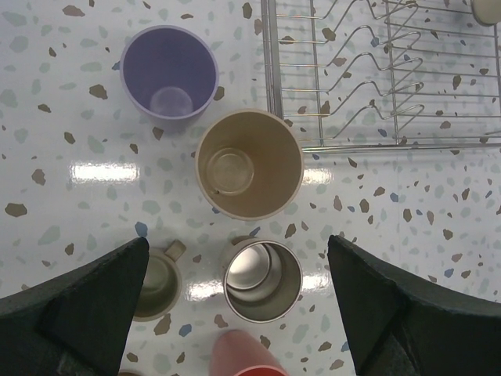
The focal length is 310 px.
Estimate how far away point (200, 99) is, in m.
0.318
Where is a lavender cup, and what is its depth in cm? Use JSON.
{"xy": [169, 74], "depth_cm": 32.0}
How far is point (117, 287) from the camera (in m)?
0.112
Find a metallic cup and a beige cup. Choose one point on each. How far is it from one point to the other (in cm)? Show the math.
Metallic cup: pixel (261, 274), depth ≈ 36.9 cm
Beige cup: pixel (249, 154), depth ≈ 34.9 cm
Gap in the image plane ≈ 14.3 cm
Depth gap = 36.9 − 34.9 = 2.0 cm
Straight-line distance = √(gap in the image plane² + depth gap²) = √(14.3² + 2.0²) = 14.4 cm
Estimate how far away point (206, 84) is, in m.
0.285
